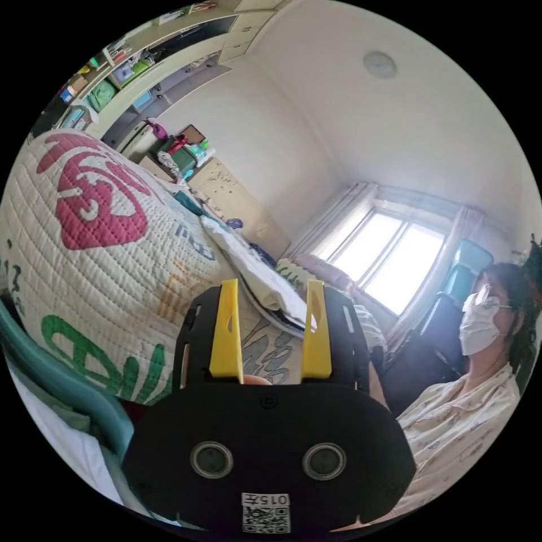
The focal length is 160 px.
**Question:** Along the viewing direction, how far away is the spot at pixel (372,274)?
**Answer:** Approximately 2.25m.

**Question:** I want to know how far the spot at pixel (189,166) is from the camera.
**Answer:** About 1.75m.

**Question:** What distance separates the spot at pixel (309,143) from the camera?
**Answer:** Around 2.51m.

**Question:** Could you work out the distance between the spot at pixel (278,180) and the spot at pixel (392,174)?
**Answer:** Straight line: 2.23m.

